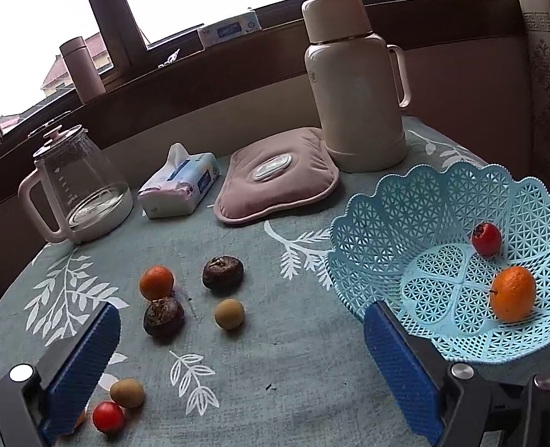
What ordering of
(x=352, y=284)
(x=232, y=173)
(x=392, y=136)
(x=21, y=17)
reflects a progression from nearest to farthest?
1. (x=352, y=284)
2. (x=392, y=136)
3. (x=232, y=173)
4. (x=21, y=17)

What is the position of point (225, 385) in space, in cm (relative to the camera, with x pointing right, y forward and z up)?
(-3.5, 22.4, -12.4)

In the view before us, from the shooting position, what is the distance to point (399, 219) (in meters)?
0.293

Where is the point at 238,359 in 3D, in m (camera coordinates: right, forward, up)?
(-0.027, 0.242, -0.109)

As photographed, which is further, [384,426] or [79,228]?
[79,228]

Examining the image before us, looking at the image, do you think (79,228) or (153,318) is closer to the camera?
(153,318)

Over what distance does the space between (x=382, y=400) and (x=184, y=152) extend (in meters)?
0.496

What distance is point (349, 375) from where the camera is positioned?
205 millimetres

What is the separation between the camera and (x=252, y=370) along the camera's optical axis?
0.231 metres

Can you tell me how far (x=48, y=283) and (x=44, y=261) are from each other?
0.096m

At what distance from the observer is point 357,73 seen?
14.71 inches

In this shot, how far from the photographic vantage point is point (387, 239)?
11.21 inches

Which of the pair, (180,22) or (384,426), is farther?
(180,22)

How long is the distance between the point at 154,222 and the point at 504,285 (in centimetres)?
47.3

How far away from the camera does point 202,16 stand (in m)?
0.673

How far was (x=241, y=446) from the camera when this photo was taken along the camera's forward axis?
0.178 metres

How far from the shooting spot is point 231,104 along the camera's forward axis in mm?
641

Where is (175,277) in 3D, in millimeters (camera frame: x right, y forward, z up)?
(-113, 356, -63)

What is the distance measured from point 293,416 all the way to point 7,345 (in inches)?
15.48

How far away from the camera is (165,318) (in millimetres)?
278

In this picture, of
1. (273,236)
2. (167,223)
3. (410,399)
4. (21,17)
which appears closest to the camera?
(410,399)

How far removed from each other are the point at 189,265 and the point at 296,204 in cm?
14.6

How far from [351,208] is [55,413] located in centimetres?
26.0
